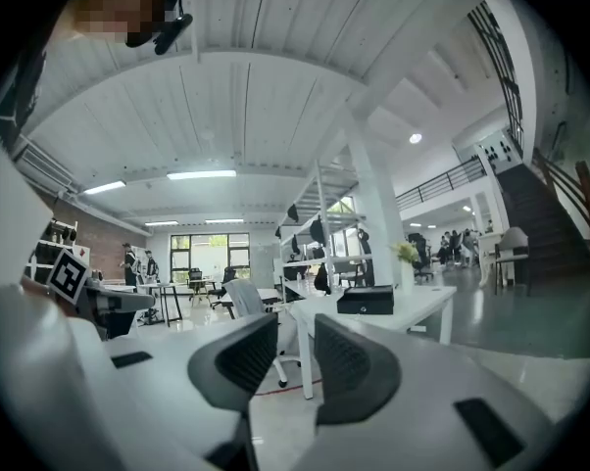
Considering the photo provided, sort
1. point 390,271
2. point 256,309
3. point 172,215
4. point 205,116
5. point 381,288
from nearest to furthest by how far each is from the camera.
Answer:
point 381,288, point 390,271, point 256,309, point 205,116, point 172,215

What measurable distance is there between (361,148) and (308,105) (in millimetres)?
958

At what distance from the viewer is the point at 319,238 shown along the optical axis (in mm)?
1254

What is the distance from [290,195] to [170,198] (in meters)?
3.318

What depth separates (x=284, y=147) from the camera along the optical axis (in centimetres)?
231.1

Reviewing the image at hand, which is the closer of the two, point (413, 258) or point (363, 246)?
point (413, 258)

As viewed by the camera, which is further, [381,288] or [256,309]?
[256,309]

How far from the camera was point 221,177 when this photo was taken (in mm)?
2906

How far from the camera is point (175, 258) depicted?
4.433 meters

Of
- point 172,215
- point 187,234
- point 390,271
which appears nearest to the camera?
point 390,271

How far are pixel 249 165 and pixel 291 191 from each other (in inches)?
57.90

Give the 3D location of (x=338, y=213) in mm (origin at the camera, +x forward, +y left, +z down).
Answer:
(1421, -432, -215)

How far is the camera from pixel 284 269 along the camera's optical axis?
3.210 meters

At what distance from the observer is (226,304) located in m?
1.443

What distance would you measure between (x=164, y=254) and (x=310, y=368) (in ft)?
19.993

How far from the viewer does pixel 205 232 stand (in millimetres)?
4875

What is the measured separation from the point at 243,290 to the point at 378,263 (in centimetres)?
125.9

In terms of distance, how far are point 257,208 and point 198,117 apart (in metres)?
3.106

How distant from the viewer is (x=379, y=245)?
3.910ft

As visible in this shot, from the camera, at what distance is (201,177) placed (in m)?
2.766

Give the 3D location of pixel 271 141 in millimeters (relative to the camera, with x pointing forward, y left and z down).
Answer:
(2150, 371, -1520)

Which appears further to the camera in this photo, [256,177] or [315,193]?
[256,177]

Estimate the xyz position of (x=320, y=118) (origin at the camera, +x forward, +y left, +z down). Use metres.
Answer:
(1.793, -0.366, -1.672)
